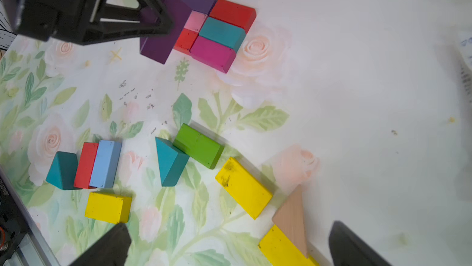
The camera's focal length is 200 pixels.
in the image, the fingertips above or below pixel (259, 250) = Above.
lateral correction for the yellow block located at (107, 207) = Left.
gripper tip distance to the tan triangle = 4 inches.
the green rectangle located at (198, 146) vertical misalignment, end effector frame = 2 inches down.
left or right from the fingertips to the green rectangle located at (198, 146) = Left.
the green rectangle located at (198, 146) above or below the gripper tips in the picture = Above.
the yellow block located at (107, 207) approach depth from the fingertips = 5 inches.
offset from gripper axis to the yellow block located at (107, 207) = 6 inches left; 5 inches down.
